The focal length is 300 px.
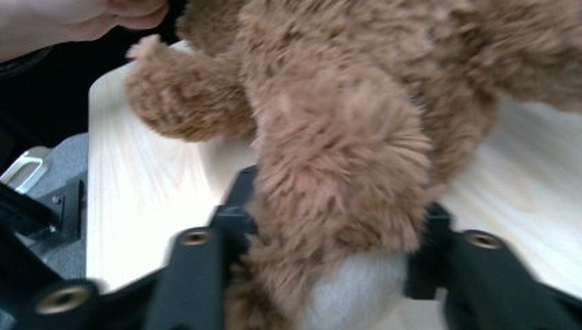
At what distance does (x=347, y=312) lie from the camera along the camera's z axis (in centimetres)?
7.3

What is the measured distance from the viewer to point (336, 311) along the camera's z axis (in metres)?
0.073

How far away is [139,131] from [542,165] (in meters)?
0.293

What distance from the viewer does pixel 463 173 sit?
0.172m

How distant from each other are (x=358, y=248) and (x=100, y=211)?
20.9 cm

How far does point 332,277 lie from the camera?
0.240ft

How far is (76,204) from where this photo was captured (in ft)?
3.795

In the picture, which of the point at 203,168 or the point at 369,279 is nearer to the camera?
the point at 369,279

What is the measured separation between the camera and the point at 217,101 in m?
0.173

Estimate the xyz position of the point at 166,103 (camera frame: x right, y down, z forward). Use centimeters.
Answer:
(-6.8, -3.3, 16.2)

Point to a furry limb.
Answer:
(339,158)

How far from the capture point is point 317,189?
7.3 cm

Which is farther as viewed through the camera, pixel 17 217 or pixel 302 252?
pixel 17 217

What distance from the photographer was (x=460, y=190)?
6.55 inches

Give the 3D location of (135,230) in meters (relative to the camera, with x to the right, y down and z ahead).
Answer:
(-0.103, 0.043, 0.197)

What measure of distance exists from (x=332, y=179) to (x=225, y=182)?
0.144 m

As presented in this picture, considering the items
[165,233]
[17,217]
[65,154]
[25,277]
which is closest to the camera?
[165,233]

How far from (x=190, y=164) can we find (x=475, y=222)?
18.8 centimetres
